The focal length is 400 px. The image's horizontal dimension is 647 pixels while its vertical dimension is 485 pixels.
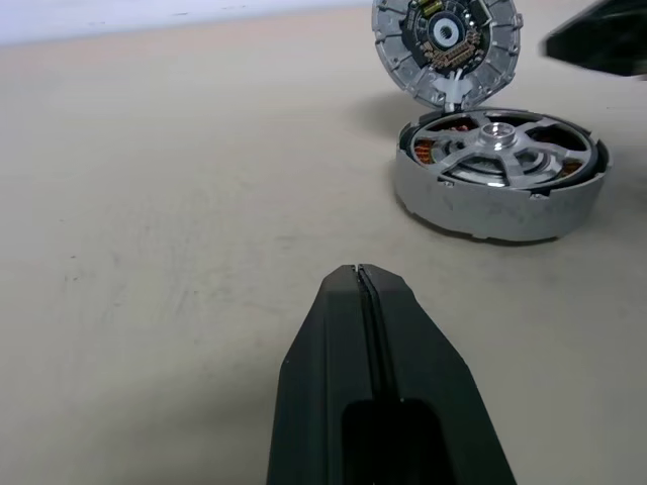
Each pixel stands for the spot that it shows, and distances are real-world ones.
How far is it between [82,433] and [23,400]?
0.089ft

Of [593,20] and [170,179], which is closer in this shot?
[593,20]

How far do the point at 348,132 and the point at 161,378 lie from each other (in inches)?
7.76

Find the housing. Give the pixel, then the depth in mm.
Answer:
[500, 173], 170 mm

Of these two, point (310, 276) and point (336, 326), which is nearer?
point (336, 326)

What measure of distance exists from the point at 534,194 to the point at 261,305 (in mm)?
114

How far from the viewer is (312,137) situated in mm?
266

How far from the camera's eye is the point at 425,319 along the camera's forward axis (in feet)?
0.240

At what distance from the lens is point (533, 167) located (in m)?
0.172

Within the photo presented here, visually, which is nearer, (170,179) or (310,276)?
(310,276)

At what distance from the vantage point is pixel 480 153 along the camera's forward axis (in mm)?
182

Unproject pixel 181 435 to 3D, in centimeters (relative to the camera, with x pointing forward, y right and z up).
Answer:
(11.1, -4.0, -5.4)

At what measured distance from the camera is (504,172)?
170 millimetres

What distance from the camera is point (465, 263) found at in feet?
0.527

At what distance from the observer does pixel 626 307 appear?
0.137 m

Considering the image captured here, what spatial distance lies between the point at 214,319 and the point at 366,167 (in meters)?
0.130

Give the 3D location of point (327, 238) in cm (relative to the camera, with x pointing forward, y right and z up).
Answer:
(17.9, 0.2, 0.3)

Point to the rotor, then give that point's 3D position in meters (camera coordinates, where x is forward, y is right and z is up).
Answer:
[496, 146], at (0.185, 0.082, 0.046)

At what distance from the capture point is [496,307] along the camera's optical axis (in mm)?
141
